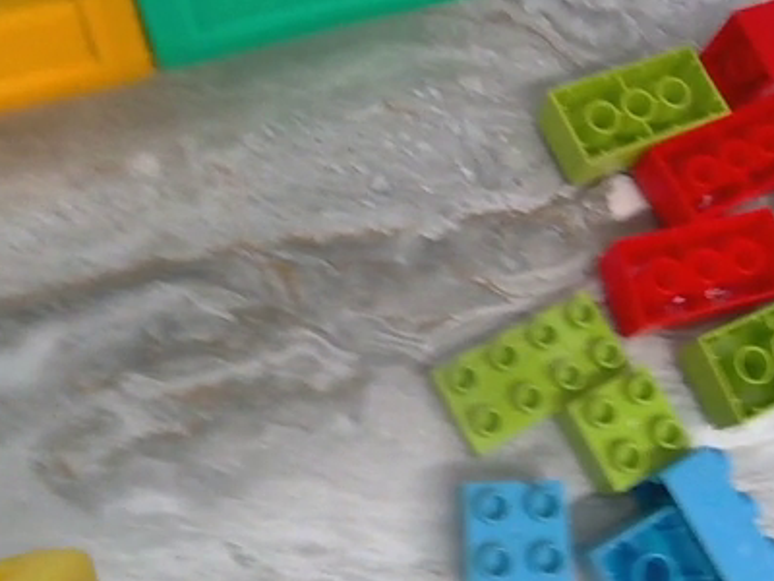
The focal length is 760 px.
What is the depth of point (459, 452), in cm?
25.5
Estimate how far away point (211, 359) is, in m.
0.251
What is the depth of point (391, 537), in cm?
24.4
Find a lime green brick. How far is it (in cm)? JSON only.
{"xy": [600, 121], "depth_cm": 28.4}
